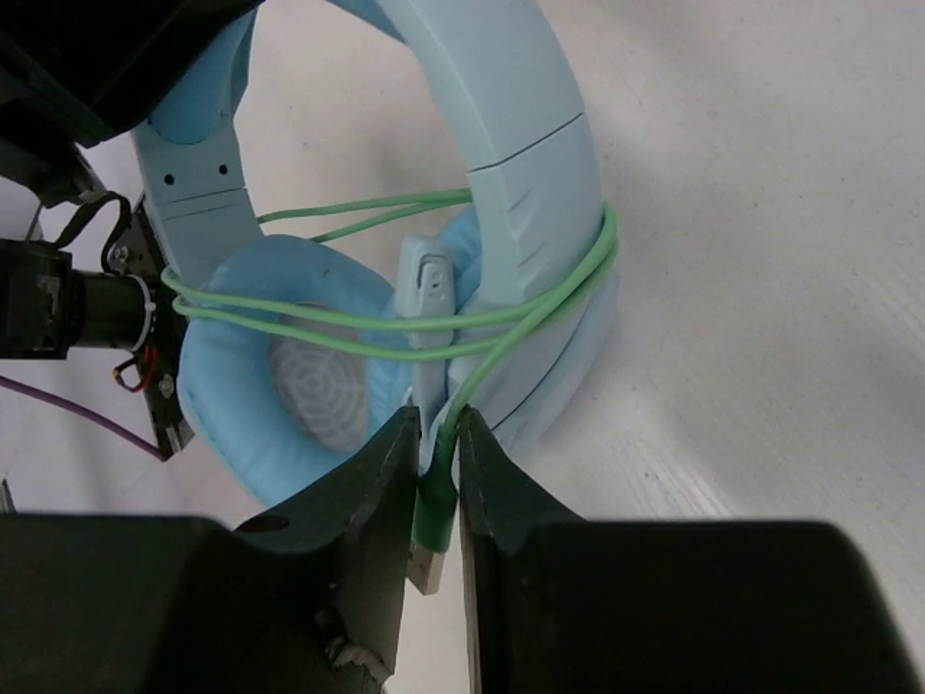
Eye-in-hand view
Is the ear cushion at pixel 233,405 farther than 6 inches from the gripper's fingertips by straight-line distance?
Nope
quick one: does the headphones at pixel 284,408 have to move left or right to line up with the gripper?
Right
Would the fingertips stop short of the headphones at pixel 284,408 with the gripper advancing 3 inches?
Nope
